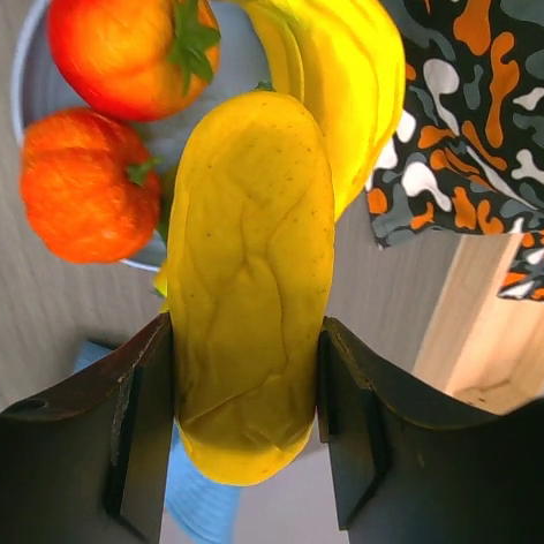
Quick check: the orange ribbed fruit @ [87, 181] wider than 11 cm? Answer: No.
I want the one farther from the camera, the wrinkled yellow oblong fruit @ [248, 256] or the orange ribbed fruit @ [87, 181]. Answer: orange ribbed fruit
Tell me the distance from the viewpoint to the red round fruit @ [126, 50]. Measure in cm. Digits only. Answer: 18.2
